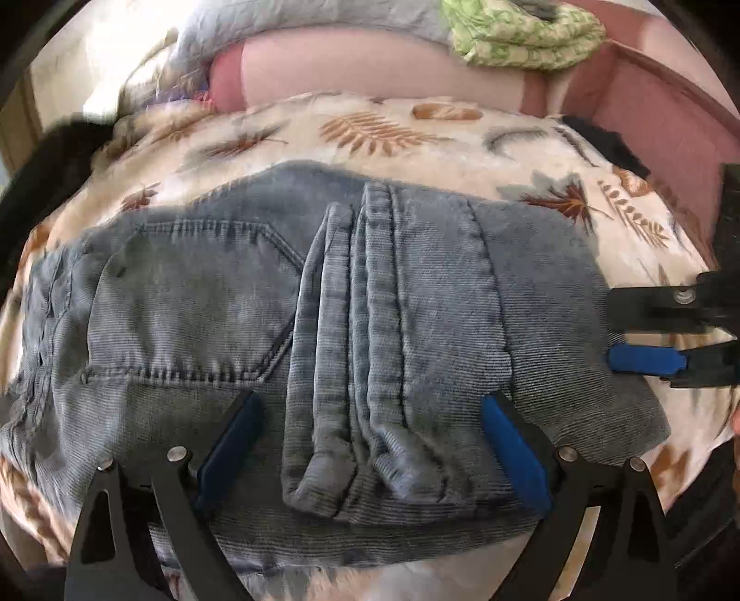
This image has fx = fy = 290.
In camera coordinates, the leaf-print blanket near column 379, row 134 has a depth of 28cm.
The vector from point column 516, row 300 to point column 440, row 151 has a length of 21cm.
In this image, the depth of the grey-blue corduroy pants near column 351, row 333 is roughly 12cm.
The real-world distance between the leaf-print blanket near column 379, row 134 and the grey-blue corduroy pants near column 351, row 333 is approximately 27cm.
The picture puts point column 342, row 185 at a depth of 17cm.
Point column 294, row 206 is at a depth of 17cm.
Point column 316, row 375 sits 11cm from the camera.
